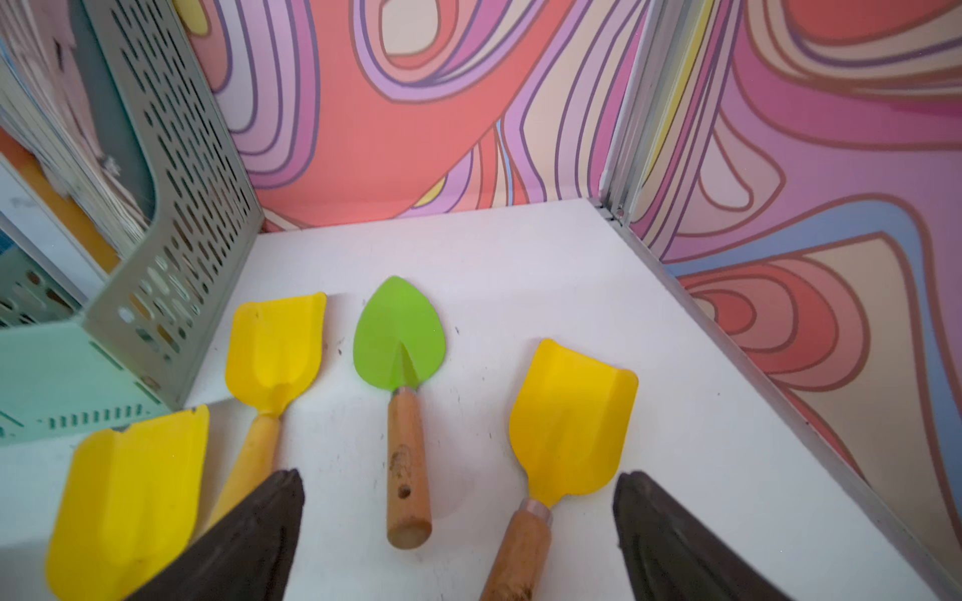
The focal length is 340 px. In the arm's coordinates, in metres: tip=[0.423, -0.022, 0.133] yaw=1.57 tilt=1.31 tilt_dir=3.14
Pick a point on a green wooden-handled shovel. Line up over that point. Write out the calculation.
Green wooden-handled shovel: pixel (399, 337)
Spot straight below the gripper: (465, 586)
Error right in the image: about -0.056 m
Error up in the image: about 0.151 m
Image right, in the arm's axes = (cos(yaw), sin(yaw)) = (cos(1.57), sin(1.57)) = (0.001, 1.000)
Image up, in the arm's axes = (-sin(yaw), cos(yaw)) = (-1.000, 0.001)
Move = error right * image right + error up * image up = -0.056 * (0.001, 1.000) + 0.151 * (-1.000, 0.001) = (-0.151, -0.056) m
New position = tip + move = (0.423, -0.022) + (-0.151, -0.056) = (0.272, -0.078) m
Length of the move = sqrt((-0.151)^2 + (-0.056)^2) = 0.161 m
Lined up to begin with (within 0.02 m)? 0.161 >= 0.02, so no
